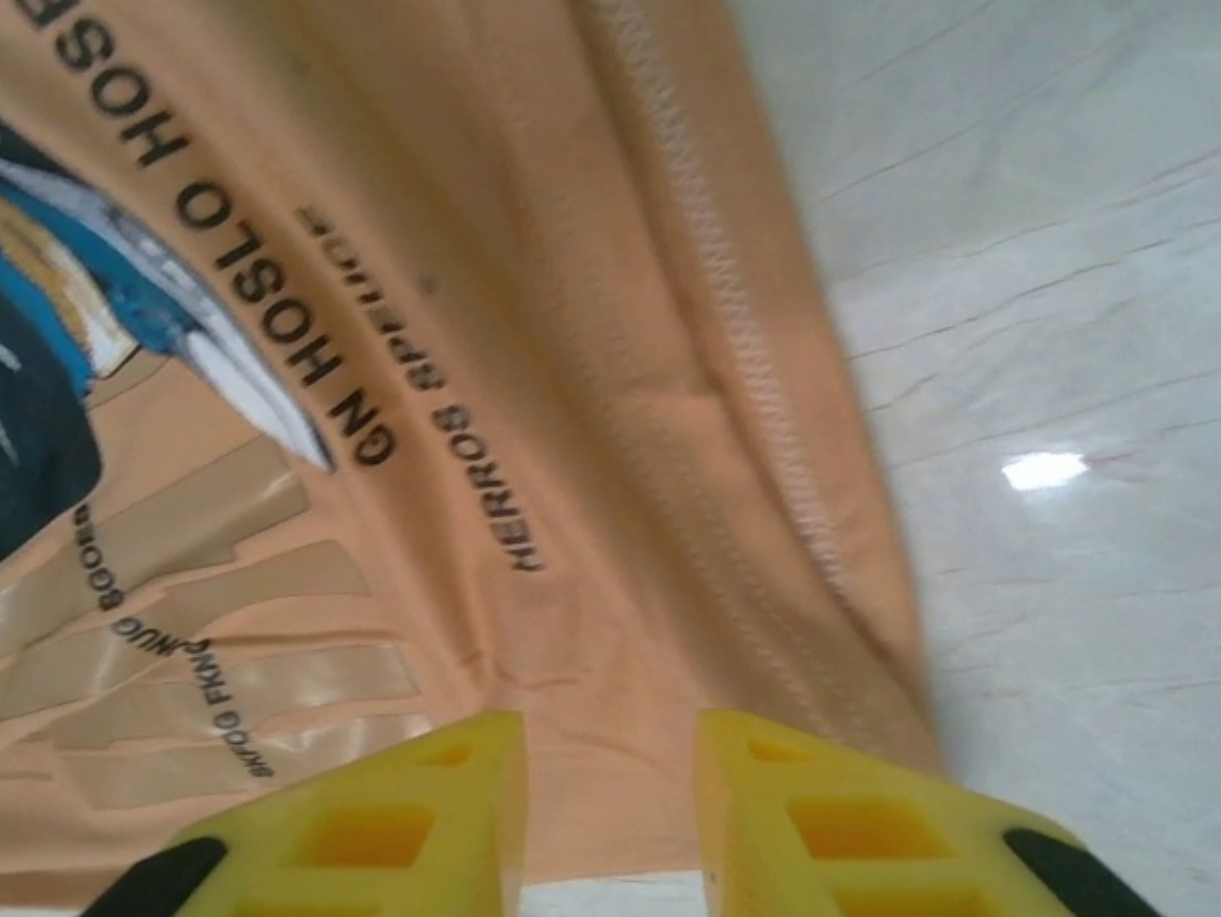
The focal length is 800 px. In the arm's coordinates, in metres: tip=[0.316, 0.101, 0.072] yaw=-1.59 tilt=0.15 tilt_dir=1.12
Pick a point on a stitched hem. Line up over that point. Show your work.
Stitched hem: at (767, 368)
Going straight down, the gripper lands at: (650, 514)
Offset right in the image ≈ 0.019 m
Offset up in the image ≈ 0.028 m
Image right, in the arm's axes = (cos(yaw), sin(yaw)) = (cos(-1.59), sin(-1.59)) = (-0.019, -1.000)
Image up, in the arm's axes = (-sin(yaw), cos(yaw)) = (1.000, -0.019)
Move = offset right × image right + offset up × image up = 0.019 × (-0.019, -1.000) + 0.028 × (1.000, -0.019) = (0.028, -0.020) m
Target = tip + move = (0.316, 0.101) + (0.028, -0.020) = (0.344, 0.081) m
Length of the move = √(0.028² + (-0.020)²) = 0.034 m
Lined up to begin with (within 0.02 m)? 0.034 ≥ 0.02, so no
